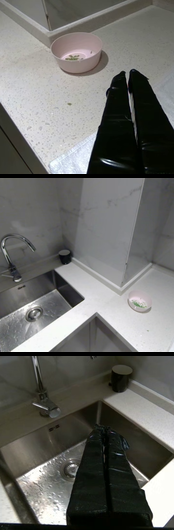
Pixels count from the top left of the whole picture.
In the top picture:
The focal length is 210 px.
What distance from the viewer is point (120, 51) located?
1.763 feet

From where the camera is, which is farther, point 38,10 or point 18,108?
point 38,10

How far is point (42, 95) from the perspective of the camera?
1.493 ft

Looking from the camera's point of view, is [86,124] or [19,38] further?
[19,38]

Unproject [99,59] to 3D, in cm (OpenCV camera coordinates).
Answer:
(3.1, -6.5, 50.0)

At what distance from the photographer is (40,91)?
46.3cm

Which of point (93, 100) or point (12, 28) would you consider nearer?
point (93, 100)

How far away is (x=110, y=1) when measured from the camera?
63.1 cm

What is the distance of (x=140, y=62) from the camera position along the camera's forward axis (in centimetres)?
49.5

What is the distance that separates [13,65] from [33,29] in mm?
135

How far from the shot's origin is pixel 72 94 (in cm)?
44.5

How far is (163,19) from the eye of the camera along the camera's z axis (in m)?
0.64

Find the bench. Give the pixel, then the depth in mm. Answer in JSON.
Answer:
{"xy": [34, 92], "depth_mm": 463}

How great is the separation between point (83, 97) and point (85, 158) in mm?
139

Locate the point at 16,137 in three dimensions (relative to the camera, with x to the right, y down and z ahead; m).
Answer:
(-0.221, 0.159, 0.701)

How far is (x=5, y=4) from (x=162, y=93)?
23.70 inches

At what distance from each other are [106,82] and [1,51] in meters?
0.31

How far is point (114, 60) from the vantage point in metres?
0.51
